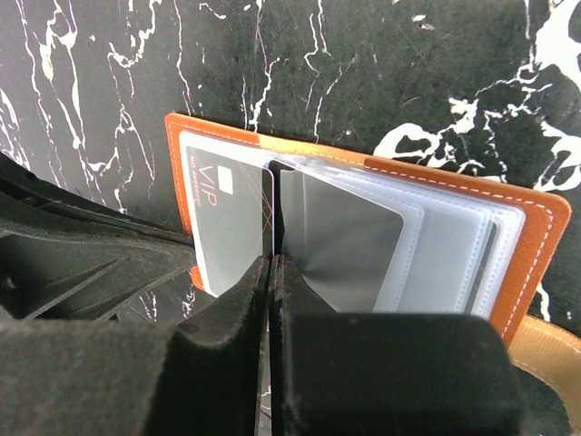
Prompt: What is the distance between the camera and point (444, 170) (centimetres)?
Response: It's about 11 centimetres away.

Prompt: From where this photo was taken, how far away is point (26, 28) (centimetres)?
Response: It's about 21 centimetres away.

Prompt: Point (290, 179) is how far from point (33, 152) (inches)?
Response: About 10 inches, straight-line.

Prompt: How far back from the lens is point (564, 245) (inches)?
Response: About 4 inches.

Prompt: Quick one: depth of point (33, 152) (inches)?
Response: That's 11 inches.

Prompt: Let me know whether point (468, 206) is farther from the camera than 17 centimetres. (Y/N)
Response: N

